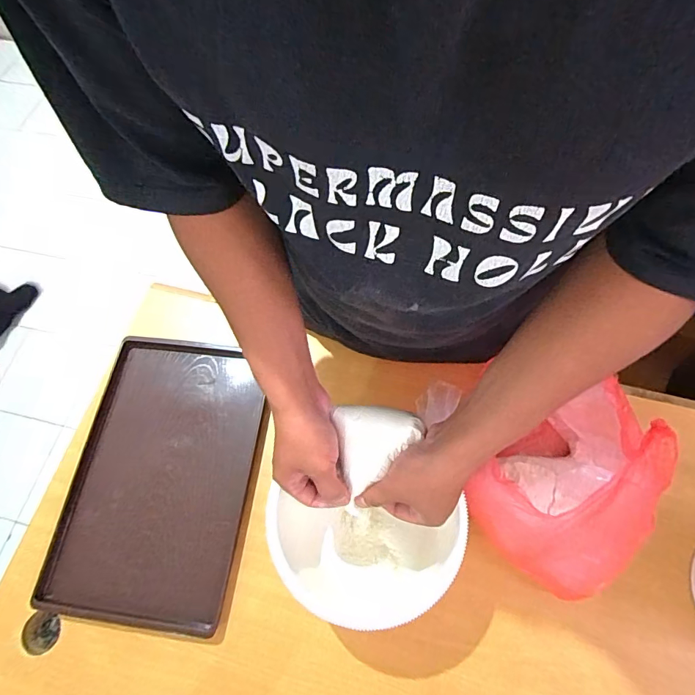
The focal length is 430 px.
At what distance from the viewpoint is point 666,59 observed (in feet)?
0.49

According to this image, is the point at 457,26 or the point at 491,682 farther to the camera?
the point at 491,682

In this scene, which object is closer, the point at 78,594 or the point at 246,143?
the point at 246,143

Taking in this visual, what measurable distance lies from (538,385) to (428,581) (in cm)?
24.3

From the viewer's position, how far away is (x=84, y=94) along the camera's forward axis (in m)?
0.28

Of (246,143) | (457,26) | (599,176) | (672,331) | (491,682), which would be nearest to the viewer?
(457,26)

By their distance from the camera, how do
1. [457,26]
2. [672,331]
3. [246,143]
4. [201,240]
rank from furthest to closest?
[201,240] → [672,331] → [246,143] → [457,26]

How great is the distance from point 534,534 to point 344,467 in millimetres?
210

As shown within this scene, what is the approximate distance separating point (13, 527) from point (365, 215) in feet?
5.12

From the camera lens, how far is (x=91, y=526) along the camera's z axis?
1.906 ft

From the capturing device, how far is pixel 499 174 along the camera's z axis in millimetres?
209

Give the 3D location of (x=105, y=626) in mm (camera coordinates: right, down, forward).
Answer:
(-295, 339, 528)

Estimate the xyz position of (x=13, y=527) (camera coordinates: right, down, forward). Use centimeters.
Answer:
(-99.5, 53.6, 129.4)

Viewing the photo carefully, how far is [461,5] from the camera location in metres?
0.15

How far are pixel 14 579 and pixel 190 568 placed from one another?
226mm

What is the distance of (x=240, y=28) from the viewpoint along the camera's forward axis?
0.607 feet

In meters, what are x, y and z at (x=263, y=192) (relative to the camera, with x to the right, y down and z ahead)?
(-0.057, -0.105, 0.293)

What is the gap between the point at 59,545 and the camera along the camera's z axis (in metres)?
0.57

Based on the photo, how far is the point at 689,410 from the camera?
0.60 m

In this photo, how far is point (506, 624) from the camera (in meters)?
0.51

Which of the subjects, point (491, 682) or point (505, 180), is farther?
point (491, 682)

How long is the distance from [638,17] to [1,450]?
177.3 centimetres

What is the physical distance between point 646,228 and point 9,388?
179.8cm
